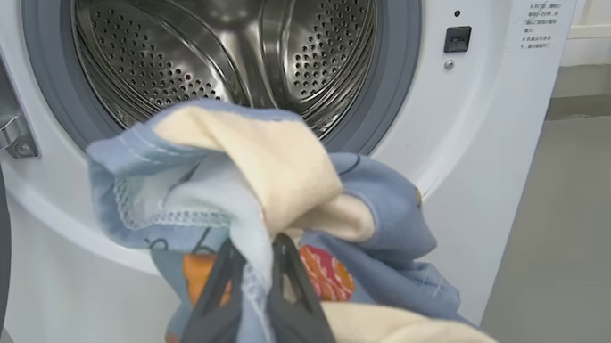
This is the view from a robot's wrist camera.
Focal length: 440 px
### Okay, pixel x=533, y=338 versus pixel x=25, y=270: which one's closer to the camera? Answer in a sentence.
The closer one is pixel x=25, y=270.

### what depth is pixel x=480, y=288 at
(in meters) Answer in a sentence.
Pixel x=480, y=288 sits about 0.533 m away.

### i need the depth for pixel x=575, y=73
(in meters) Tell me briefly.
Roughly 1.430 m.

